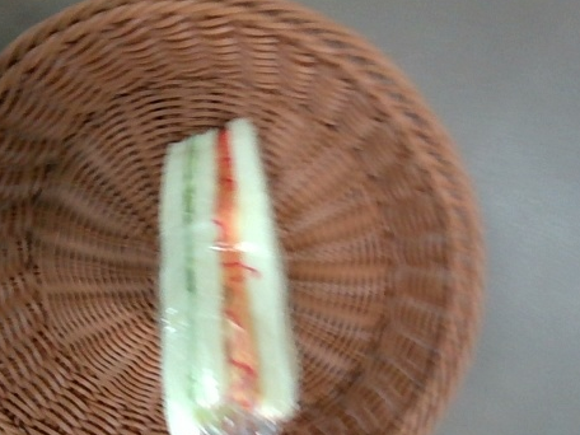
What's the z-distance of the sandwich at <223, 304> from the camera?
20cm.

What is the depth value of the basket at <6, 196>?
About 28cm from the camera.

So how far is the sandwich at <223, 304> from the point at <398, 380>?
Best guess: 13cm.

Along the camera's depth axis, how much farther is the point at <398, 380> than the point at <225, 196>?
My estimate is 4cm.

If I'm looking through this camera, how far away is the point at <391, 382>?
28cm or so.

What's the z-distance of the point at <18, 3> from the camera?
It's roughly 28cm from the lens.

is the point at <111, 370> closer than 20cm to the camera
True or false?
False.

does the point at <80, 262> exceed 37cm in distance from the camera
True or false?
False.

